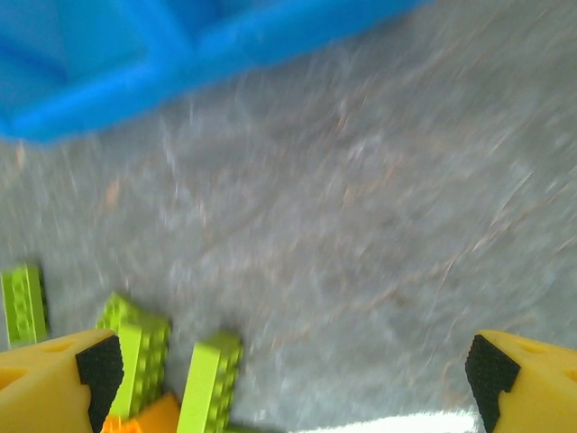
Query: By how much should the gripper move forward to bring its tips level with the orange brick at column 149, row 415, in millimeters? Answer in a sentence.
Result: Only counting the approach direction, the orange brick at column 149, row 415 is forward of the fingertip plane by 88 mm.
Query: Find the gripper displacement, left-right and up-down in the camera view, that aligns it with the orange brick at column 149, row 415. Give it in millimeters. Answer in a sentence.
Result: Relative to where the gripper currently aims, the orange brick at column 149, row 415 lies 100 mm to the left and 160 mm down.
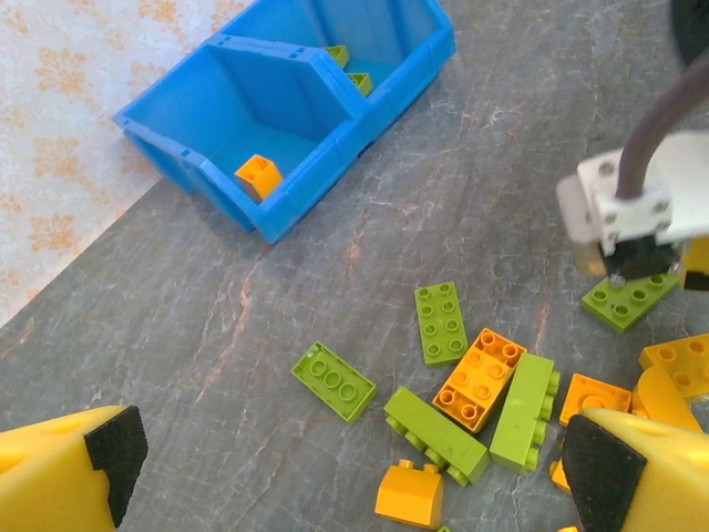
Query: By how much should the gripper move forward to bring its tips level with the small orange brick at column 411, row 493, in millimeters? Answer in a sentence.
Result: Only counting the approach direction, the small orange brick at column 411, row 493 is forward of the fingertip plane by 95 mm.
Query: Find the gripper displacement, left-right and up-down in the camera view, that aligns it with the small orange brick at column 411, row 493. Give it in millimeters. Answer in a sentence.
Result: Relative to where the gripper currently aims, the small orange brick at column 411, row 493 lies 32 mm to the right and 149 mm down.
